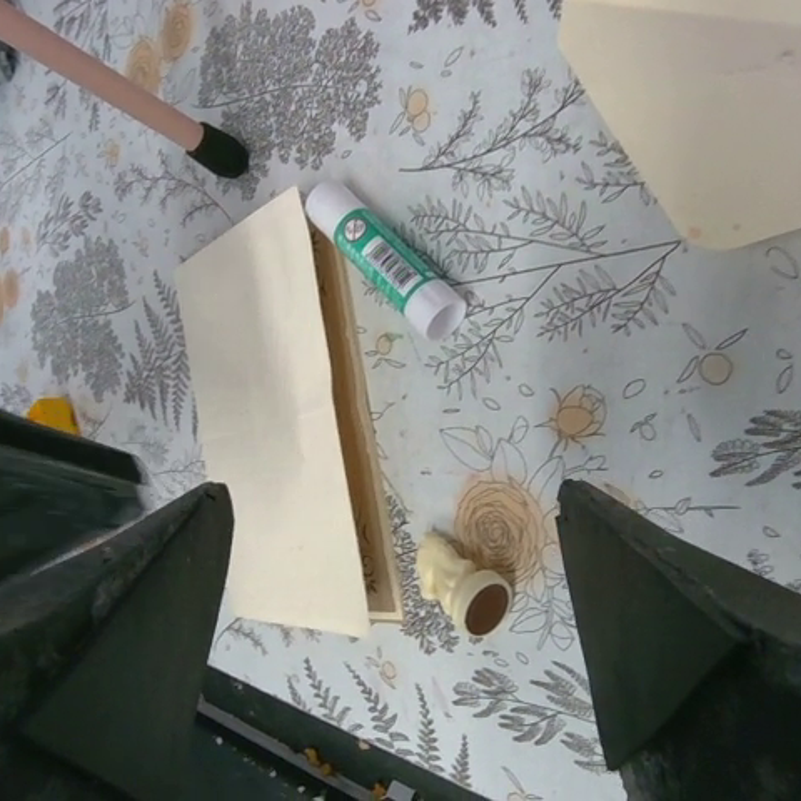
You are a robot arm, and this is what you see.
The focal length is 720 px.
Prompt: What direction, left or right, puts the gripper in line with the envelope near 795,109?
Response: right

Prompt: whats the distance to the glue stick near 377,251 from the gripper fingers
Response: about 0.144 m

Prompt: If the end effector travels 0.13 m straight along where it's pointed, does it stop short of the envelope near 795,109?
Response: no

